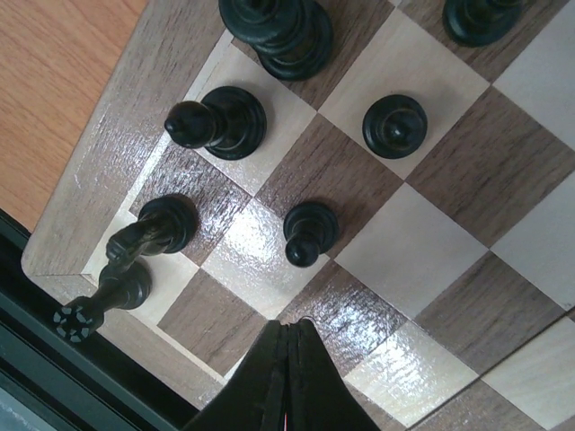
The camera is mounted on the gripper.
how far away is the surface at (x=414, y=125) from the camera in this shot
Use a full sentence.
The camera sees the surface at (x=414, y=125) at a depth of 70 mm.
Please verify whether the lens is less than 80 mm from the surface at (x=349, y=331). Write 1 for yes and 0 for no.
0
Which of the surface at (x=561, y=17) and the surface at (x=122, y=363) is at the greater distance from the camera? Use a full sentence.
Depth comparison of the surface at (x=561, y=17) and the surface at (x=122, y=363): the farther is the surface at (x=122, y=363).
